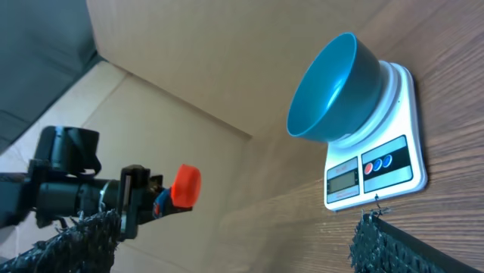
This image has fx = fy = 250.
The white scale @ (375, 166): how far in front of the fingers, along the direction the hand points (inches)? 7.5 in.
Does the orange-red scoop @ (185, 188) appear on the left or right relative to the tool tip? Left.
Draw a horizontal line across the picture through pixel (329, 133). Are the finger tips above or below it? Below.
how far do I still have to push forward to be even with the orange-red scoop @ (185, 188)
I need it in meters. 0.215 m.
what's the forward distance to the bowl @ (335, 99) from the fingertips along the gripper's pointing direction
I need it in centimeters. 21.1 cm.
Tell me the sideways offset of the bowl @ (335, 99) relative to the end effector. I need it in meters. Right by 0.112 m.
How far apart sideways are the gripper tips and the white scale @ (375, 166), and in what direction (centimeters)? Right by 16.7 cm.
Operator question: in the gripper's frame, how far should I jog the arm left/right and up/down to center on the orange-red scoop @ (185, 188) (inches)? Left by 3.1 in, down by 5.6 in.
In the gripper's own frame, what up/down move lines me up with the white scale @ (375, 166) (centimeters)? Down by 9.0 cm.
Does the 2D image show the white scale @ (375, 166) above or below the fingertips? Above.
